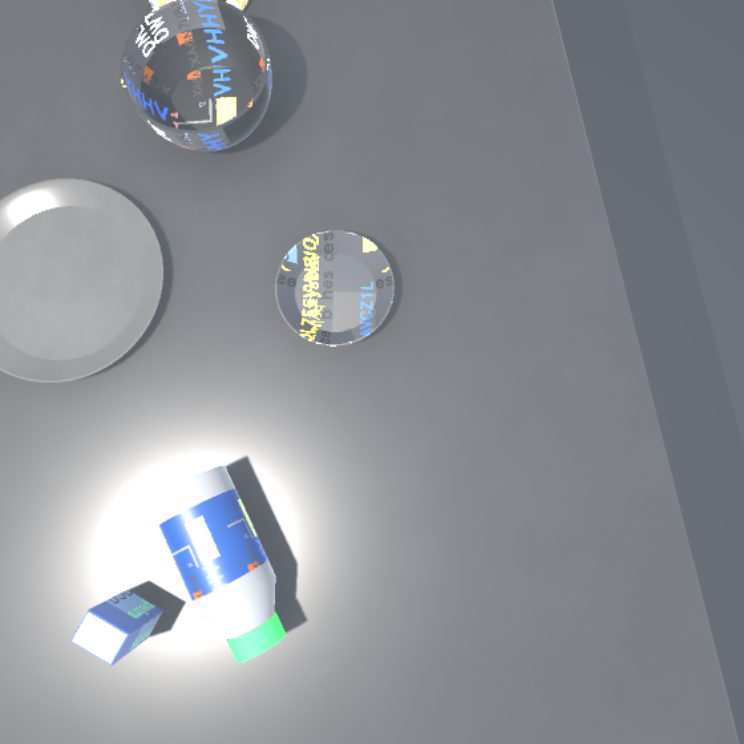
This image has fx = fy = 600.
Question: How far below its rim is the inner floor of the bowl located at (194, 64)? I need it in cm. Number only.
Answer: 4

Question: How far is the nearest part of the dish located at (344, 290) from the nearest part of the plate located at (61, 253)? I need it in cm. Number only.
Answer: 7

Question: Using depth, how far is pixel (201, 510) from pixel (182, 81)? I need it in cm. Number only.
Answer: 29

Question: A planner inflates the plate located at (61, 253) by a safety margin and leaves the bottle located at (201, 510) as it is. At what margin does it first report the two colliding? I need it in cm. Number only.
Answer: 9

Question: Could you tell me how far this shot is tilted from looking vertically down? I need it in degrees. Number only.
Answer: 8

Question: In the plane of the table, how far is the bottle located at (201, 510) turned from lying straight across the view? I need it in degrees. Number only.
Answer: 63

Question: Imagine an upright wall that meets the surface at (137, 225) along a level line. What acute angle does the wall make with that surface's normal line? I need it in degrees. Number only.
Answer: 29

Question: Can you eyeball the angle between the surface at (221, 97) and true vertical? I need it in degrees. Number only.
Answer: 90

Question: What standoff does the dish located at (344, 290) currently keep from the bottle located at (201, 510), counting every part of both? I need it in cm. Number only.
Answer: 9

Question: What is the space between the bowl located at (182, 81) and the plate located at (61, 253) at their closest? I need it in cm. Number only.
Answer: 5

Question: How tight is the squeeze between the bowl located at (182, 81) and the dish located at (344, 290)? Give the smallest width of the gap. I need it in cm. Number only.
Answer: 7

